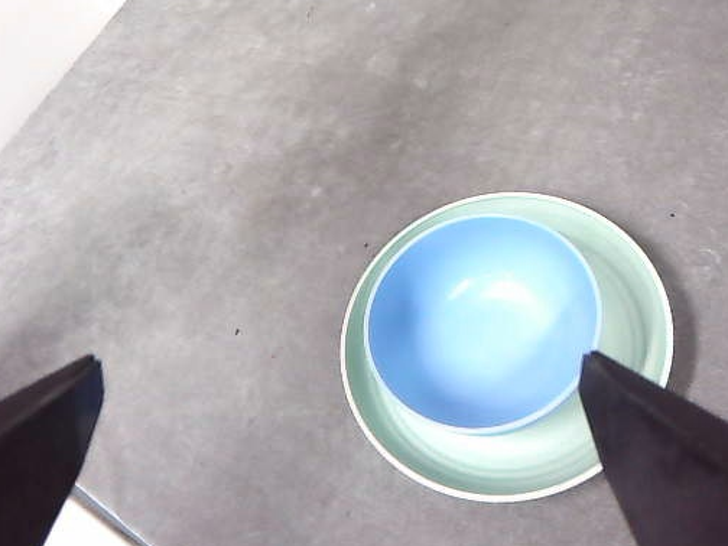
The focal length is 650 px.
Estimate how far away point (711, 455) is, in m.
0.084
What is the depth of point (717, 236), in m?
0.398
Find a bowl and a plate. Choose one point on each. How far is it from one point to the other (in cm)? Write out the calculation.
Bowl: pixel (480, 321), depth: about 42.3 cm
Plate: pixel (624, 276), depth: about 39.4 cm
Difference across the image: about 8.7 cm
Depth difference = 42.3 - 39.4 = 2.9 cm
Total distance = sqrt(difference across the image^2 + depth difference^2) = sqrt(8.7^2 + 2.9^2) = 9.2 cm
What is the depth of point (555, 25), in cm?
54.4
